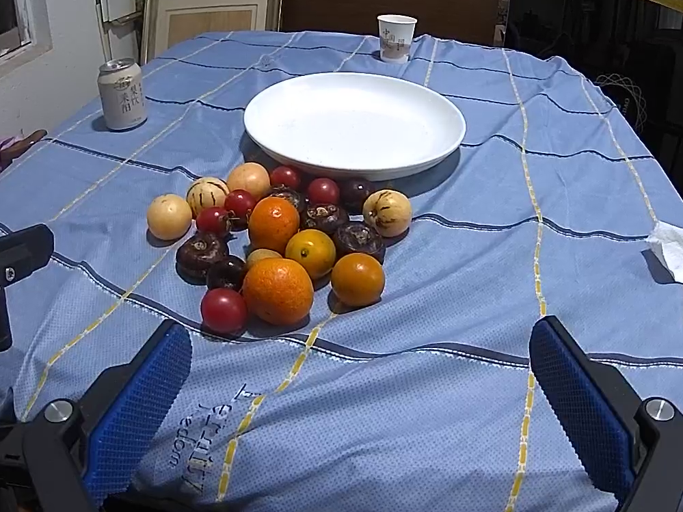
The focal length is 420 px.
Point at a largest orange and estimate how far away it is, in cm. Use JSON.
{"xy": [279, 290], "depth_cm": 26.1}
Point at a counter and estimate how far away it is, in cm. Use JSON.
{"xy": [498, 285], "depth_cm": 31.7}
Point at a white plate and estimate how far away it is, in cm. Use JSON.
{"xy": [354, 128], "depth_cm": 51.2}
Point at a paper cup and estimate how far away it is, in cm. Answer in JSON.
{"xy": [396, 37], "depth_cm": 72.8}
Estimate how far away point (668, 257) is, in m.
0.305
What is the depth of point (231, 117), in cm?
54.1
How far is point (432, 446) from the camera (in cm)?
20.2
